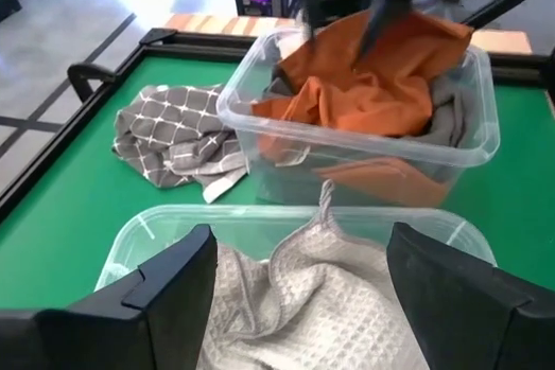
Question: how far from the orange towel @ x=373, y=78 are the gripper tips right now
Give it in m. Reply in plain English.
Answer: 0.305 m.

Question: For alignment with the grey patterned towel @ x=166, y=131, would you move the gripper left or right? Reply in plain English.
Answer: The answer is left.

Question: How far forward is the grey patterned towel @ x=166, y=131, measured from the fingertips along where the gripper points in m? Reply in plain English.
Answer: Looks like 0.375 m.

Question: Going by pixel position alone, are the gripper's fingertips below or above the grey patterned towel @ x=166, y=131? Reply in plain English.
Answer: In the image, the gripper's fingertips are below the grey patterned towel @ x=166, y=131.

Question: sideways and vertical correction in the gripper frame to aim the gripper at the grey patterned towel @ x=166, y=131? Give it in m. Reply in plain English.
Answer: Move the gripper 0.156 m left and 0.042 m down.

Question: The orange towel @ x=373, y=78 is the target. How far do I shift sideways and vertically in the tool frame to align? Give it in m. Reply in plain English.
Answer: To line the gripper up with the orange towel @ x=373, y=78 in its own frame, it should move 0.099 m right and 0.034 m up.

